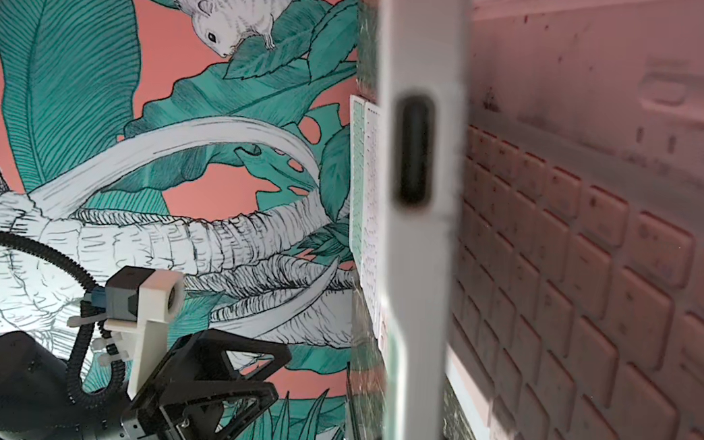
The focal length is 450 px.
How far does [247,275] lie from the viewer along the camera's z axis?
0.848 m

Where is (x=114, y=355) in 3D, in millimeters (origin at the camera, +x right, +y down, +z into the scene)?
(-183, 98, 386)

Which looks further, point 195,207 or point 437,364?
point 195,207

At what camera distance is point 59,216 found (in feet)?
2.577

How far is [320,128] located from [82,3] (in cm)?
38.6

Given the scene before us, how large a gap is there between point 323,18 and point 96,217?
47.8 centimetres

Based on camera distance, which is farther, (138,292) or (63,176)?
(63,176)

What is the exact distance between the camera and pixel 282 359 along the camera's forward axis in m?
0.414

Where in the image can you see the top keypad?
(599, 272)

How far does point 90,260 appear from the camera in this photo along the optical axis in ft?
2.654

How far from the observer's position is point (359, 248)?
67.0 centimetres

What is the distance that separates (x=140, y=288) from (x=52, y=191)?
523mm

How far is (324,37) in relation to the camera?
0.754 meters

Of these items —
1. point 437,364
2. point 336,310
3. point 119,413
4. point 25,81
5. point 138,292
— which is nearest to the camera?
point 437,364

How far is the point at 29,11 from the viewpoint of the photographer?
70.6 cm

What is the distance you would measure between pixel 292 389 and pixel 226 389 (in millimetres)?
581

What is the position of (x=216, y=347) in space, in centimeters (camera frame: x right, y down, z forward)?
(-11.6, 10.4, 42.4)

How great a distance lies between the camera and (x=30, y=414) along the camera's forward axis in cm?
36.8
